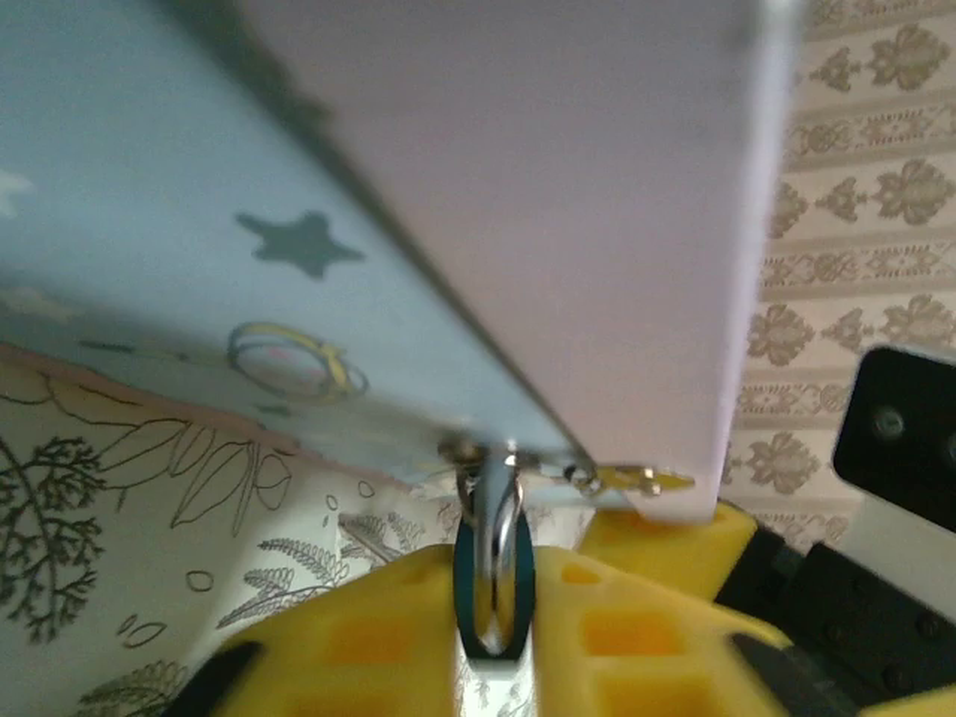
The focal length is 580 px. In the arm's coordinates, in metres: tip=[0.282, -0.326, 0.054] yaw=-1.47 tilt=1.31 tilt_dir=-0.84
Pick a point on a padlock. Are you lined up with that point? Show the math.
Padlock: at (493, 523)
Spot straight below the gripper: (289, 559)
Gap right in the image ≈ -0.016 m, after correcting for the viewing angle (in raw pixels, the point is right of the landing spot)
Gap up in the image ≈ 0.011 m
Image right, in the arm's axes = (cos(yaw), sin(yaw)) = (cos(-1.47), sin(-1.47)) = (0.101, -0.995)
Image up, in the arm's axes = (-sin(yaw), cos(yaw)) = (0.995, 0.101)
Move = gap right × image right + gap up × image up = -0.016 × (0.101, -0.995) + 0.011 × (0.995, 0.101) = (0.009, 0.017) m
Goal = tip + move = (0.282, -0.326) + (0.009, 0.017) = (0.291, -0.309) m
Length of the move = √(0.009² + 0.017²) = 0.019 m
Lined up (within 0.02 m)? 0.019 < 0.02, so yes
